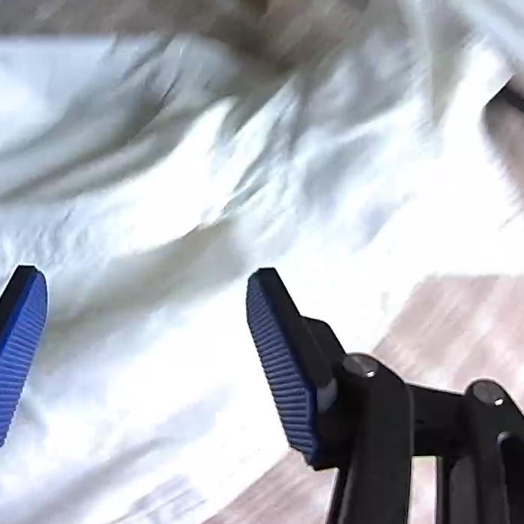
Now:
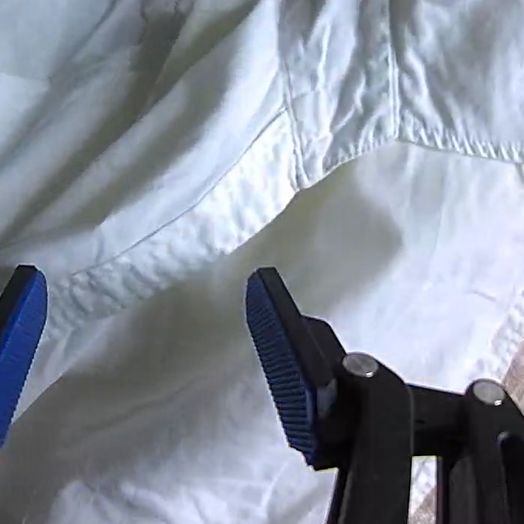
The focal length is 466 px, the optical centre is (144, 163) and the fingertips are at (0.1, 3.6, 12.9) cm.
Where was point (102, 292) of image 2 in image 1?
[57, 248]
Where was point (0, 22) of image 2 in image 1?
[46, 59]
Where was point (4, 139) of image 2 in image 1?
[23, 138]
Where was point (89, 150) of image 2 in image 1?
[77, 160]
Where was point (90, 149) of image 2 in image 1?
[78, 160]
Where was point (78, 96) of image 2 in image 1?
[82, 127]
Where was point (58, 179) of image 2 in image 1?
[52, 172]
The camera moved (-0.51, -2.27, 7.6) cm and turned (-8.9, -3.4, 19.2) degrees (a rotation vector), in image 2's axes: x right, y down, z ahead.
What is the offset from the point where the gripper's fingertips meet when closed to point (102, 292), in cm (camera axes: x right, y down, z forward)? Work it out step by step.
Match in image 1: (57, 248)
Lens distortion: small
With the camera's turn undone = (57, 248) rotated by (8.9, 3.4, -19.2) degrees = (106, 194)
Parallax in y = 194 - 292 = -98 px
Pixels from centre = 194 - 163 = 31 px
Depth = (focal length · move down - pixels from centre · move ahead) / parallax = (466 · (-2.27) - 31 · 7.6) / (-98) = (-1057.82 - 235.6) / (-98) = -1293.42 / (-98) = 13.2 cm
Right of the camera = (x - centre x) · depth / focal length = (102 - 144) · 13.2 / 466 = -1.2 cm
Down from the camera = (y - centre y) · depth / focal length = (292 - 163) · 13.2 / 466 = 3.7 cm
Offset = (right, down, depth) - fingertips = (-1.2, 3.7, 13.2) - (0.1, 3.6, 12.9) = (-1.3, 0.1, 0.3) cm
Between the fingers? yes
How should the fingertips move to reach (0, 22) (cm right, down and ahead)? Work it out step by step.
Match in image 1: (46, 59)
Lens distortion: too large to triangulate
Depth by eye ≈ 19.0 cm
Right of the camera ≈ -6.3 cm
Down from the camera ≈ -6.1 cm
Offset = (right, down, depth) - fingertips = (-6.3, -6.1, 19.0) - (0.1, 3.6, 12.9) = (-6.4, -9.7, 6.1) cm
Between the fingers? no
